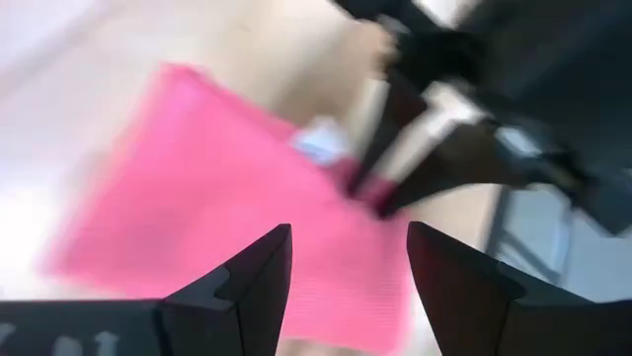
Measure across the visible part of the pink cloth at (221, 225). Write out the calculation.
Physical size ≈ 17.7 cm
Endpoints: (111, 164), (402, 326)
Size in pixels = √((402 − 111)² + (326 − 164)²) = 333 px
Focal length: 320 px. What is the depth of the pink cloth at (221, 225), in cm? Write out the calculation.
Depth = focal length × physical size ÷ size in pixels = 320 × 17.7 ÷ 333 = 17.0 cm
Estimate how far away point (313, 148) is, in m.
0.184
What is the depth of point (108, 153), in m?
0.139
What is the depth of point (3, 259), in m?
0.117
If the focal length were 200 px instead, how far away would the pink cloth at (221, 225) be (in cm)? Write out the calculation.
Depth = focal length × physical size ÷ size in pixels = 200 × 17.7 ÷ 333 = 10.6 cm
